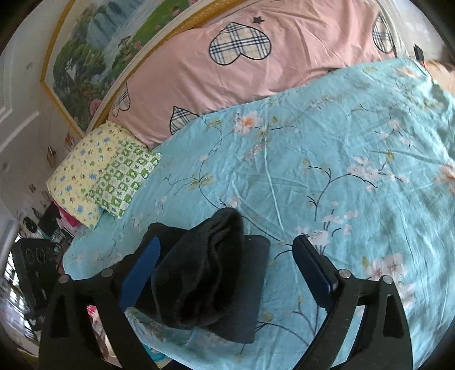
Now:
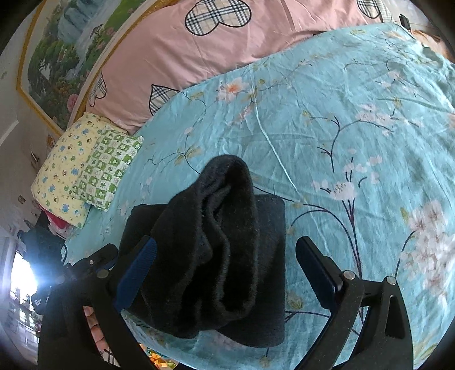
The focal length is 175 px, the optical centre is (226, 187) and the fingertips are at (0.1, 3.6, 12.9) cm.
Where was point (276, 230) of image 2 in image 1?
[258, 262]
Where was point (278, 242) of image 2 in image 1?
[259, 271]
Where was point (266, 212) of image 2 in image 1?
[253, 248]
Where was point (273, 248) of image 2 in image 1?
[254, 275]
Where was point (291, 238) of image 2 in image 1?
[272, 269]
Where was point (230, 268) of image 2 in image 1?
[220, 284]
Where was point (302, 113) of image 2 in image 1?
[302, 160]
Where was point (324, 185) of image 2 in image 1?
[305, 231]
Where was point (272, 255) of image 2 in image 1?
[253, 279]
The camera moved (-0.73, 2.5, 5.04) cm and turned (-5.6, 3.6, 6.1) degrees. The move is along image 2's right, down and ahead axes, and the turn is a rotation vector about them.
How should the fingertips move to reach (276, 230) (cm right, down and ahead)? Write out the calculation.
In image 1: (258, 262)
Lens distortion: too large to triangulate
Depth ≈ 12.2 cm
Right of the camera ≈ 3.7 cm
Down from the camera ≈ 3.1 cm
Offset = (right, down, depth) - fingertips = (3.7, 3.1, 12.2) - (0.1, 3.6, 12.9) = (3.6, -0.5, -0.7) cm
Is that point where the fingertips would close? maybe
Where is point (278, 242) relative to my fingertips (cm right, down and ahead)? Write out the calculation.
In image 1: (259, 271)
Lens distortion: small
Without the rotation = (259, 271) rotated by (5.6, -3.6, -6.1) degrees = (254, 247)
Parallax in x = 254 - 278 = -24 px
Pixels from centre = 254 - 226 = 28 px
Depth = (focal length × move right - pixels from centre × move ahead) / parallax = (175 × (-0.73) - 28 × 5.04) / (-24) = (-127.75 - 141.12) / (-24) = -268.87 / (-24) = 11.2 cm
Right of the camera ≈ 3.6 cm
Down from the camera ≈ 3.7 cm
Offset = (right, down, depth) - fingertips = (3.6, 3.7, 11.2) - (0.1, 3.6, 12.9) = (3.5, 0.1, -1.7) cm
Is that point where the fingertips would close? maybe
